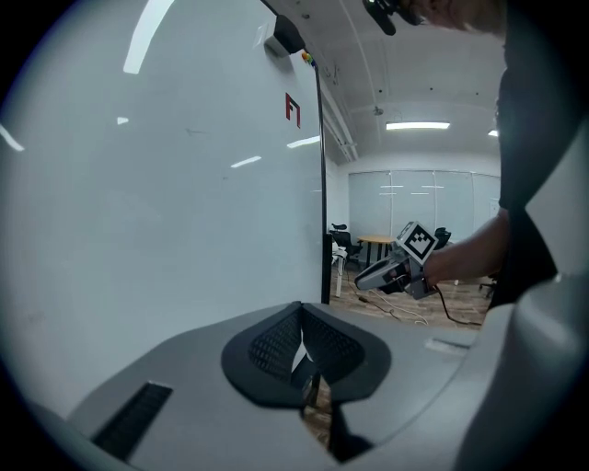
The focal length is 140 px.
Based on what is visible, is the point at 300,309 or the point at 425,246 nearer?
the point at 300,309

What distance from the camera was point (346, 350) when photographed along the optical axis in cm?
6.1

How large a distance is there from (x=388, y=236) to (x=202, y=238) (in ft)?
12.440

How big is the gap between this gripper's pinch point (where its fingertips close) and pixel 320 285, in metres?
0.272

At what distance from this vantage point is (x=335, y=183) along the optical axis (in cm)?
334.1

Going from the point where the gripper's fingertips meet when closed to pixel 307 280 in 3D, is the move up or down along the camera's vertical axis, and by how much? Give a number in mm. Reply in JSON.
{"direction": "down", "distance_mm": 43}

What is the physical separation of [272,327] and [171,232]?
97mm

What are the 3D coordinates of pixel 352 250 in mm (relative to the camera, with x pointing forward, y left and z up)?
(3038, -1287, -356)

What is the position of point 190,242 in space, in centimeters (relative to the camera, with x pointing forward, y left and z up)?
(9.5, 8.4, -0.6)

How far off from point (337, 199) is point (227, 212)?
3625 mm

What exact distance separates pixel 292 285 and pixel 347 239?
288.1cm

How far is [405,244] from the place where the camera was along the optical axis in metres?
0.238

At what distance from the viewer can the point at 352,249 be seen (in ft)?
9.943

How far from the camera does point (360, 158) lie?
3.180 meters

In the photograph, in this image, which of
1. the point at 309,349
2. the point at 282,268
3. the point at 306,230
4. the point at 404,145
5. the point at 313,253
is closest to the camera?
the point at 309,349

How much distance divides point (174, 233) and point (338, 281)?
2148 millimetres

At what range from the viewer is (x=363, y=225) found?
3417 millimetres

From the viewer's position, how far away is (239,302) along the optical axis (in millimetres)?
139

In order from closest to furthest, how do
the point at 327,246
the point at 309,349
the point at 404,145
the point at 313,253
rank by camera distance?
the point at 309,349 < the point at 313,253 < the point at 327,246 < the point at 404,145

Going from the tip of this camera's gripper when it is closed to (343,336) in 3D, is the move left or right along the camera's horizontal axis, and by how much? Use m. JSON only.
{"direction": "right", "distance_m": 0.018}

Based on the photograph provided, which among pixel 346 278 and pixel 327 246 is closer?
pixel 327 246

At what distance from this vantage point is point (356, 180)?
334.1 centimetres

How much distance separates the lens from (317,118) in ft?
0.965

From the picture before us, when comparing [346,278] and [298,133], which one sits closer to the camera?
[298,133]

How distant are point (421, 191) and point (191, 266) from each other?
4136 millimetres

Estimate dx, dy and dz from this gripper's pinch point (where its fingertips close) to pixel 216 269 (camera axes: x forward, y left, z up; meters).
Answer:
(0.006, 0.081, 0.022)

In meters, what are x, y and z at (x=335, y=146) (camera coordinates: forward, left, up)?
(3.204, -1.013, 2.317)
